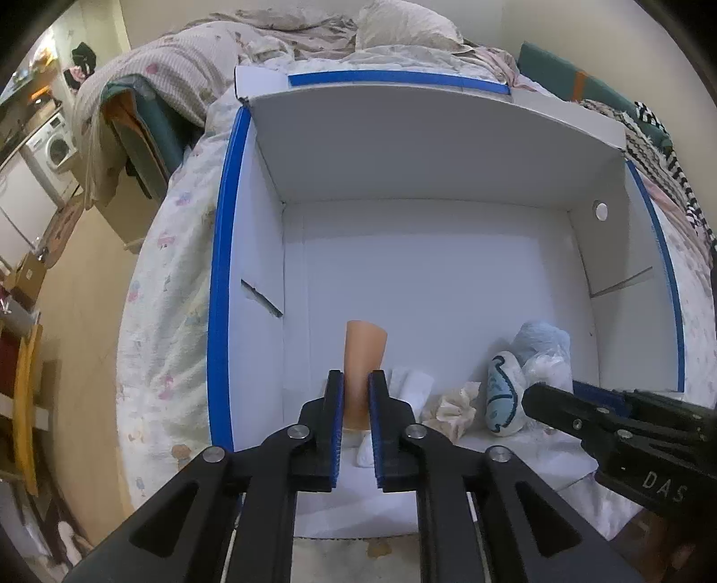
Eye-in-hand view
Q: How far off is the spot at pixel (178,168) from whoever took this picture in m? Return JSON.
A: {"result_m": 0.362}
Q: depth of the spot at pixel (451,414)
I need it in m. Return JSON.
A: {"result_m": 0.165}
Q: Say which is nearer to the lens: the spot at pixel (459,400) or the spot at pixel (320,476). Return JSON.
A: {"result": "spot at pixel (320,476)"}
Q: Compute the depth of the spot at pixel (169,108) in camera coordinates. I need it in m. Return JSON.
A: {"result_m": 0.288}
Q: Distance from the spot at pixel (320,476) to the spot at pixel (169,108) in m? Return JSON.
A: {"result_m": 0.525}
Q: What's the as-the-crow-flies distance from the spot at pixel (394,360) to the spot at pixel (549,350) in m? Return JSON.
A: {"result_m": 0.121}
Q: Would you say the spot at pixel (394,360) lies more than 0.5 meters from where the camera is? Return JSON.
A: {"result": false}
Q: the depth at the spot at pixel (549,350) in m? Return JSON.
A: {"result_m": 0.166}
